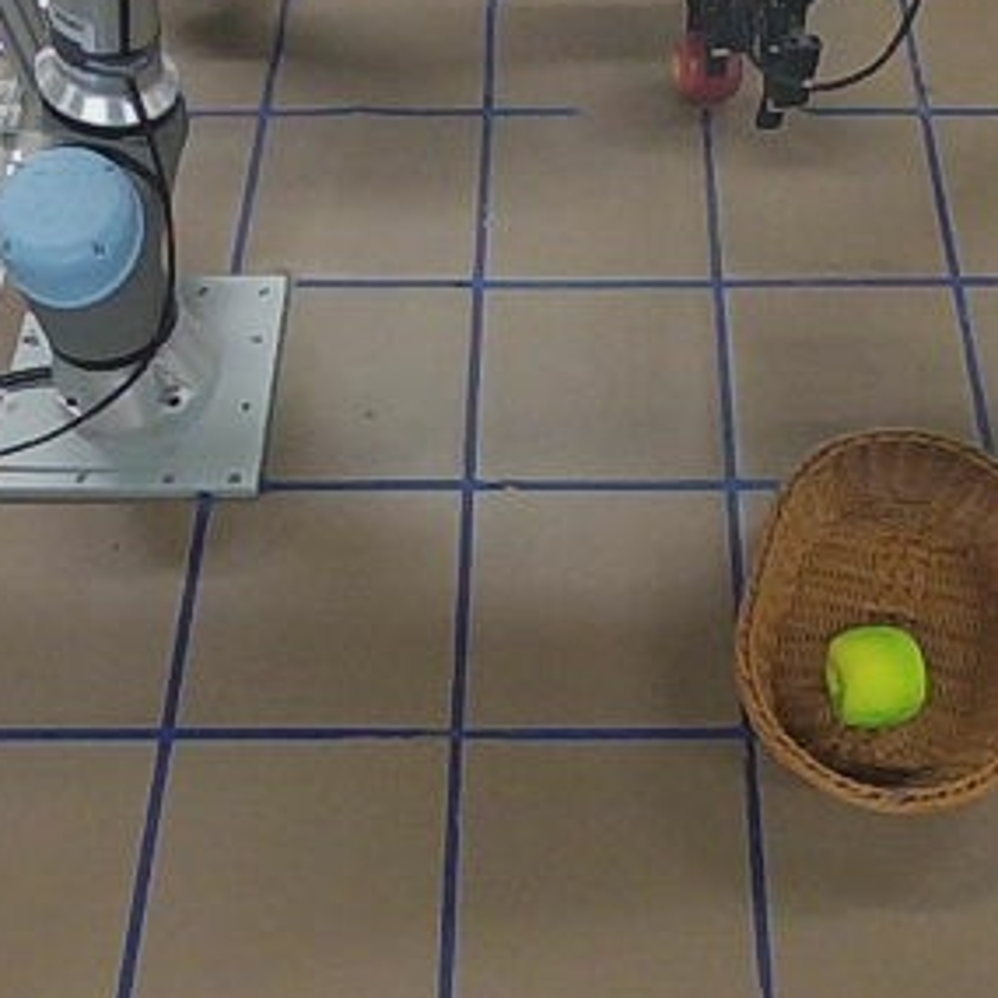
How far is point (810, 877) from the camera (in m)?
1.005
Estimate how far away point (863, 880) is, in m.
1.002
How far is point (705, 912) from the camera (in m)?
0.992
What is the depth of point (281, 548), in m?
1.152
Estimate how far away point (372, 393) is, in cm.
123.5
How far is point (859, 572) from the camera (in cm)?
111.5
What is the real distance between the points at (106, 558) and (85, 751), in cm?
18.4
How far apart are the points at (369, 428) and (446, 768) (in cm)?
35.0
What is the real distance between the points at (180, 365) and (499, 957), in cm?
59.6
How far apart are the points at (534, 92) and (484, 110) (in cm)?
5.9
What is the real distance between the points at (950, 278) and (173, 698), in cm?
84.8
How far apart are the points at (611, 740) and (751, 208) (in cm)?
61.0
